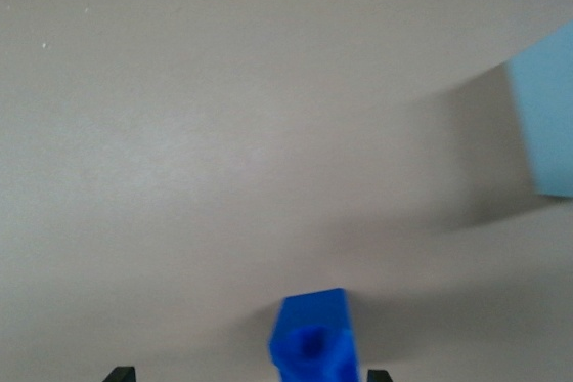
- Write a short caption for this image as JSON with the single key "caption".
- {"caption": "Blue objects on a plain surface, seen from a gripper camera"}
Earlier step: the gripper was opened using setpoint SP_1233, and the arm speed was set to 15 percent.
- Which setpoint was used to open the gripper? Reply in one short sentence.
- The gripper was opened using setpoint SP_1233.
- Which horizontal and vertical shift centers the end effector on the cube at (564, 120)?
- 0.162 m to the right, 0.106 m up
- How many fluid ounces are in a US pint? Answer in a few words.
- 16 US fluid ounces
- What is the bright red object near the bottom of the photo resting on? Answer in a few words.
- It's blue, on a greyish-beige surface.
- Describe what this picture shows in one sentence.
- A blurry close view of a plain greyish-beige surface with a bright blue object near the bottom, part of a light blue object at the right edge, and two dark tips at the bottom edge.
